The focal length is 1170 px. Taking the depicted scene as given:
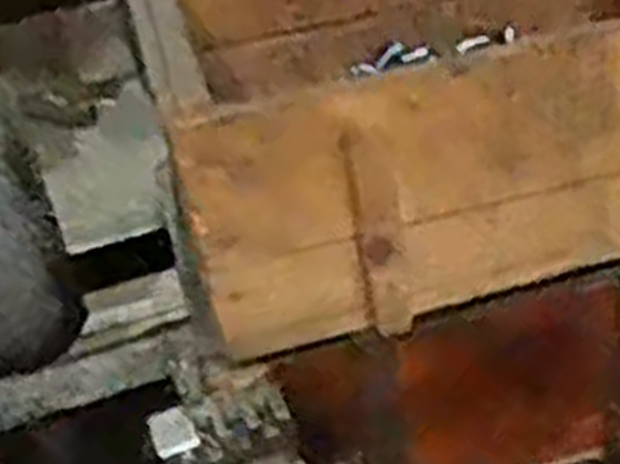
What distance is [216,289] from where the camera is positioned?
2.026 feet

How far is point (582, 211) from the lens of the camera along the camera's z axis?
0.652 metres

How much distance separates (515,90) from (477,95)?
2.1cm

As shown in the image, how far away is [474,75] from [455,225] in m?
0.091

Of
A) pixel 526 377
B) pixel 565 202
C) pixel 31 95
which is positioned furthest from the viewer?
pixel 31 95

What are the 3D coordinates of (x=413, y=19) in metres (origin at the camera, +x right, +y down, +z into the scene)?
(0.071, -0.145, 0.801)

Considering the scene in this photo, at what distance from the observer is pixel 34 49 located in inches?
51.80

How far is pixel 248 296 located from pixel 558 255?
182 millimetres

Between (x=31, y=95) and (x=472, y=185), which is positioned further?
(x=31, y=95)

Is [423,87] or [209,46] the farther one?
[209,46]

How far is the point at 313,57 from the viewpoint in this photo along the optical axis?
798 mm

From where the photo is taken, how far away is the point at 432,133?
23.22 inches

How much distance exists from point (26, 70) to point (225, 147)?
2.622 ft

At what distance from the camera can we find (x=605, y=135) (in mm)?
623

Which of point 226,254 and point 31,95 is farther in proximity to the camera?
point 31,95

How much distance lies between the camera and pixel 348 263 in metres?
0.623

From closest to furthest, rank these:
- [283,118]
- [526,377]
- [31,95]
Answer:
[283,118], [526,377], [31,95]

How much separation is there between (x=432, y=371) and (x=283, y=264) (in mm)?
198

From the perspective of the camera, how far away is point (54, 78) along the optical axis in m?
1.323

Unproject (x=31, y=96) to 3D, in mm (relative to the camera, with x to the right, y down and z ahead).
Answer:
(-287, -140, 1284)

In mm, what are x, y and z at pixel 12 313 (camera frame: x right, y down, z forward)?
(-168, 47, 695)

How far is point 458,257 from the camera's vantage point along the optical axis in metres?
0.642

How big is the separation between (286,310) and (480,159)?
0.131 m
